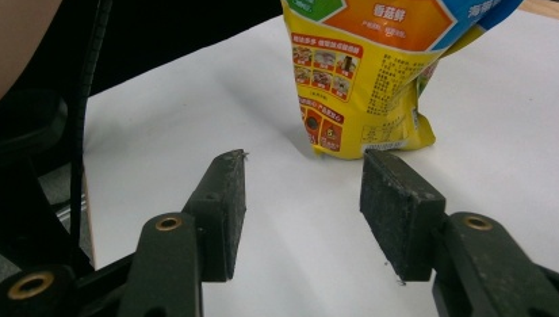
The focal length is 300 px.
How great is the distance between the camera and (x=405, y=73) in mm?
165

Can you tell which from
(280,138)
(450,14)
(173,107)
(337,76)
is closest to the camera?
(450,14)

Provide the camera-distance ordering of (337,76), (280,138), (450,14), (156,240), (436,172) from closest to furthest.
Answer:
(156,240) → (450,14) → (337,76) → (436,172) → (280,138)

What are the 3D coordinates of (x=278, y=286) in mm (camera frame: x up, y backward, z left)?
(-82, -188, 1)

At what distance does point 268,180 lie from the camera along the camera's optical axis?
244mm

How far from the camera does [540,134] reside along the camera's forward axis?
22.5cm

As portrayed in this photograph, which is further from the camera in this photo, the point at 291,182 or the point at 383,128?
the point at 291,182

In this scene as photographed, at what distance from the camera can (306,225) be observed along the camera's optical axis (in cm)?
21.2

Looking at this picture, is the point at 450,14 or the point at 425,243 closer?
the point at 425,243

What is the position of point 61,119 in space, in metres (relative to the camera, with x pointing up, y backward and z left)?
(0.038, -0.285, 0.212)

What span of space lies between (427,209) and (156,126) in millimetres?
302

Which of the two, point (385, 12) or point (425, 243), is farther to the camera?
point (385, 12)

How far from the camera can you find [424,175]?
222 millimetres

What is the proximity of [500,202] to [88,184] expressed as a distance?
342mm

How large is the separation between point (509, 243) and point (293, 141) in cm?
21.2

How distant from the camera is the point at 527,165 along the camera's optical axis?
21.0 centimetres

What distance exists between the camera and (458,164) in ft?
0.728

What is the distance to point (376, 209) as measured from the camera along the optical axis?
92 mm

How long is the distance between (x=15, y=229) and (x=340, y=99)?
0.371 m

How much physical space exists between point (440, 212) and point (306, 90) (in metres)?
0.160

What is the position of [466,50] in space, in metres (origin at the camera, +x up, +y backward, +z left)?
(0.114, -0.309, -0.198)

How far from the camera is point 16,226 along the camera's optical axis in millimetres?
321

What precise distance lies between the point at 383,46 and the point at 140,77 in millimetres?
337
